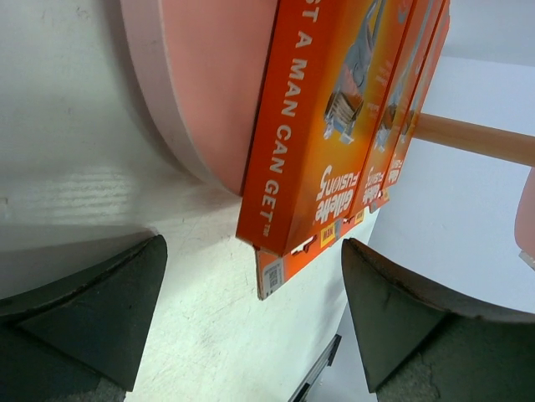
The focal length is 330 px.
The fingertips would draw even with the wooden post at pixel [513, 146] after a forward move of 0.179 m.
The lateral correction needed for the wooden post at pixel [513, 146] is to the right.
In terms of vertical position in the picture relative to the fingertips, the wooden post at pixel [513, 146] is further up.
